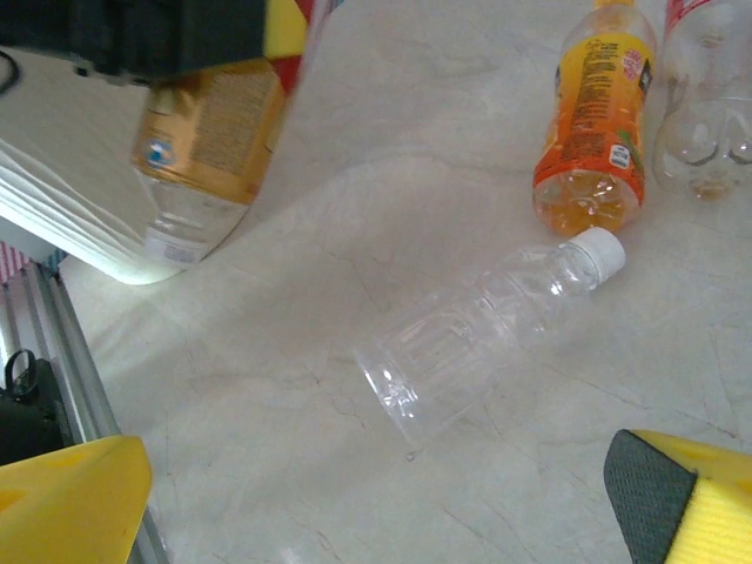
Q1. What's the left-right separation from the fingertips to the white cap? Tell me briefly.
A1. Around 12.7 centimetres right.

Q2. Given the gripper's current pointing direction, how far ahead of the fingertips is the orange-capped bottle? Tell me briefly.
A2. About 19.2 centimetres.

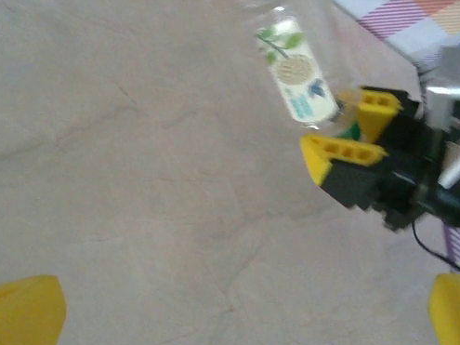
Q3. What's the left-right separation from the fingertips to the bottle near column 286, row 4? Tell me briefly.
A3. Around 2.7 centimetres right.

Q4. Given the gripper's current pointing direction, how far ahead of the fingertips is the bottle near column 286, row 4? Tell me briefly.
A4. About 17.5 centimetres.

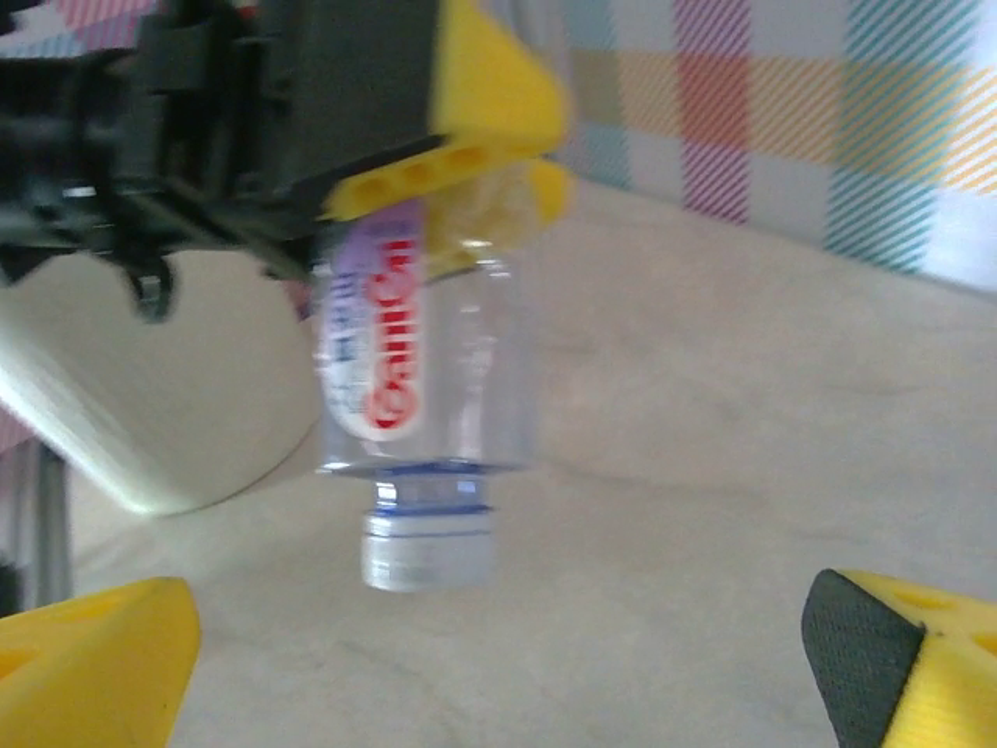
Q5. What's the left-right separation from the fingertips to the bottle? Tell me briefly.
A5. Around 1.8 centimetres left.

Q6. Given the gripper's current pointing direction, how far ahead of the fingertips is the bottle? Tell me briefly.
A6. About 6.6 centimetres.

